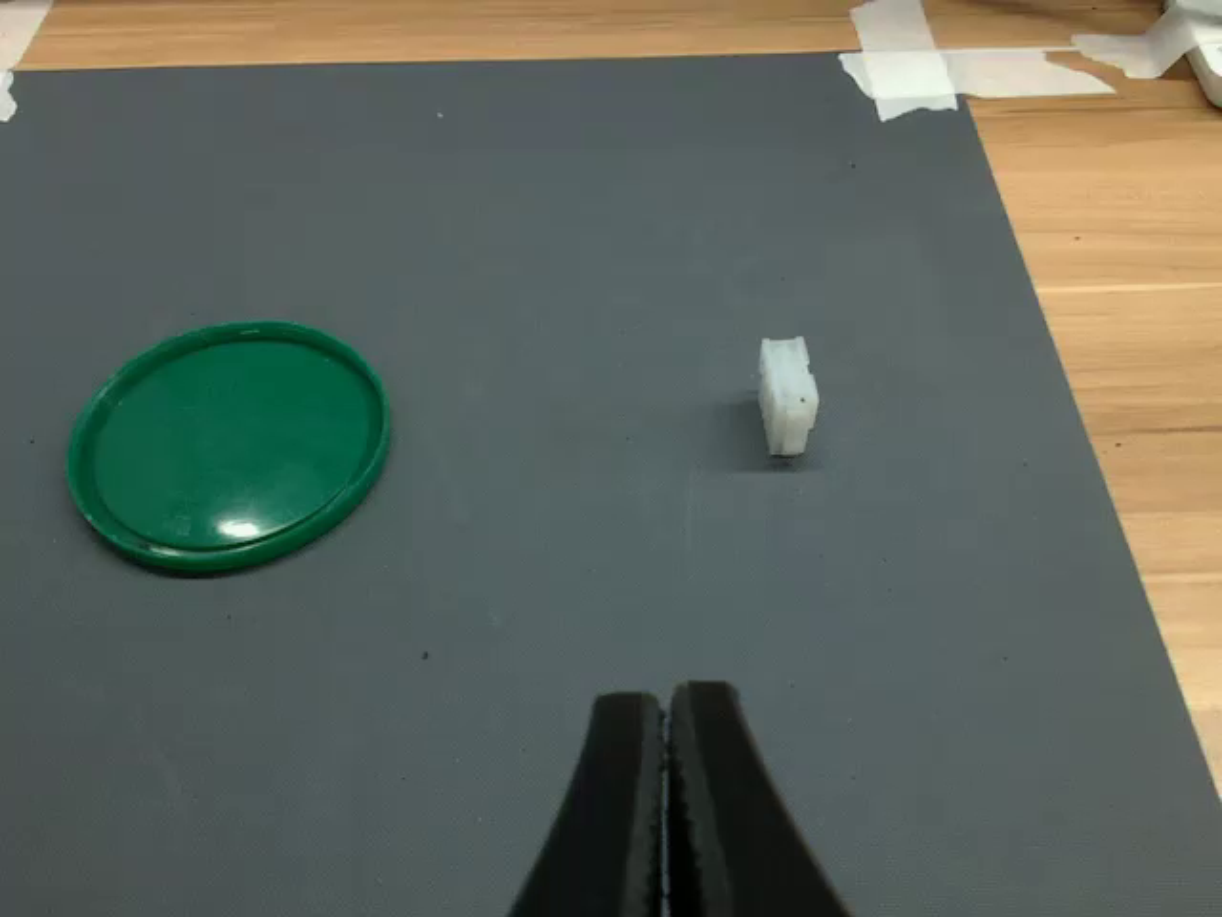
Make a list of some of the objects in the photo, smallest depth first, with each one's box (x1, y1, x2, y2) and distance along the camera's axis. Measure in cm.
- white plastic object: [758, 336, 819, 457]; 31.5 cm
- green round plate: [67, 321, 390, 571]; 33.0 cm
- white plastic object: [1165, 0, 1222, 107]; 43.1 cm

